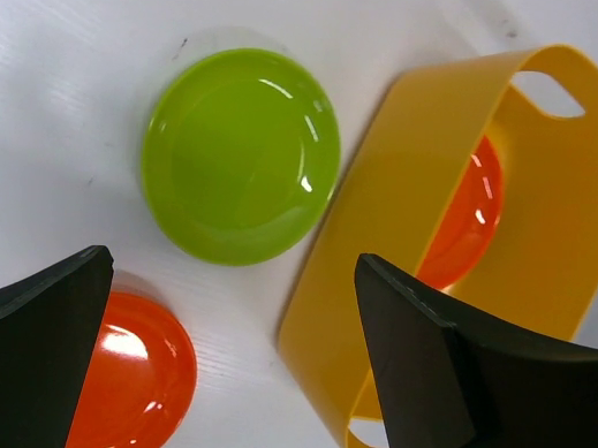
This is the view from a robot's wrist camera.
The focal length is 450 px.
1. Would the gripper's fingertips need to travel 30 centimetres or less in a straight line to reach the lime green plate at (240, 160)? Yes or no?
yes
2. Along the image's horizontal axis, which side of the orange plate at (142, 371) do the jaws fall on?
right
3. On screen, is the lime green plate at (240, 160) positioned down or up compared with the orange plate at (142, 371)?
up
